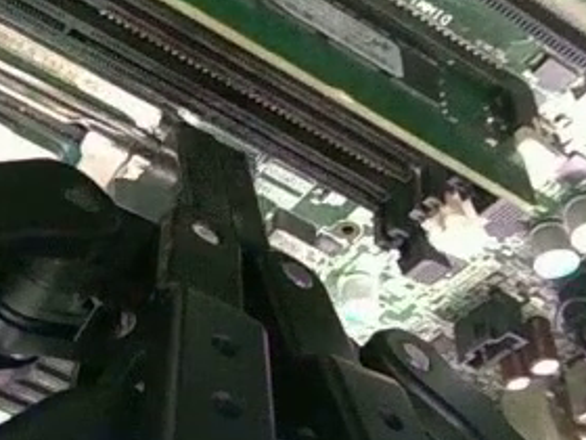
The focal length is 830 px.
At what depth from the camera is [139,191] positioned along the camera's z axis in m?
0.135

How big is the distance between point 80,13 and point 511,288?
11.3 centimetres

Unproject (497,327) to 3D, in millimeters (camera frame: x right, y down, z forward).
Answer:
(44, 24, 194)

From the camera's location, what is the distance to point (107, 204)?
0.367 feet

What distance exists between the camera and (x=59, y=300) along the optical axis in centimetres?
10.5

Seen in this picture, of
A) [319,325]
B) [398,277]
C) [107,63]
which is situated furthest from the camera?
[398,277]

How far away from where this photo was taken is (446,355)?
213 millimetres

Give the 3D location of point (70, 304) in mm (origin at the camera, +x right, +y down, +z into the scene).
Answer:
(-29, 11, 106)

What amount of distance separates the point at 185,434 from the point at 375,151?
9.9 cm

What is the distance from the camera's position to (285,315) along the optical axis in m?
0.114

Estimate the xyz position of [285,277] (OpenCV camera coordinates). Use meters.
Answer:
(-0.001, 0.009, 0.126)

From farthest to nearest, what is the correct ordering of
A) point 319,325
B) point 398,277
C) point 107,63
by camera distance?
point 398,277 > point 107,63 > point 319,325

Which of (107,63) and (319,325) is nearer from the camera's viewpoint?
(319,325)

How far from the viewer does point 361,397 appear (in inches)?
3.79

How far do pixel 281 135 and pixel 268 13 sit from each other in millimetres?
43

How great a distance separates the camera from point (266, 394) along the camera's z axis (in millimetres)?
87

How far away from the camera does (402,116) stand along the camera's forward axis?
0.127 metres

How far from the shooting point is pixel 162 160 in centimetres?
14.9

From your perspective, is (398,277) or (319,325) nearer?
(319,325)

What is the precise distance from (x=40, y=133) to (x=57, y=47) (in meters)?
0.020

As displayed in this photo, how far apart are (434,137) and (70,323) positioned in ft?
0.200

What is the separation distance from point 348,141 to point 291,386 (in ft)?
0.224
